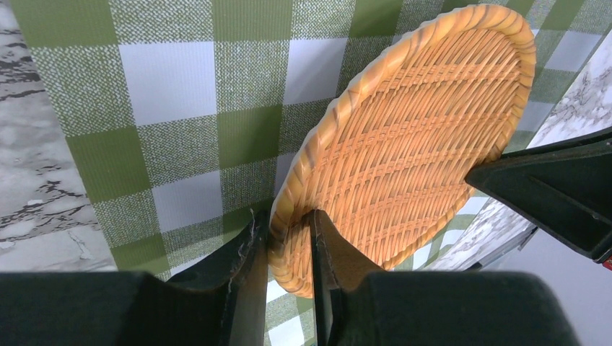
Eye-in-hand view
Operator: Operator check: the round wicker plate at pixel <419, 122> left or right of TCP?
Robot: right
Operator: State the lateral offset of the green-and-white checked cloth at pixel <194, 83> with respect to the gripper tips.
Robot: left: 2.9 centimeters
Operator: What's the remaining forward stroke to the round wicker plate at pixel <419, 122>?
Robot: 3.8 centimeters
